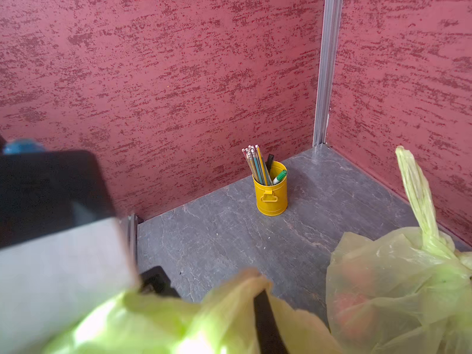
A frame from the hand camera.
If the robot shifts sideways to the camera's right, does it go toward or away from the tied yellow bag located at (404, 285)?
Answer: Toward.
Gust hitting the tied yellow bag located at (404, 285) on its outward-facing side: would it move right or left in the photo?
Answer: Left.
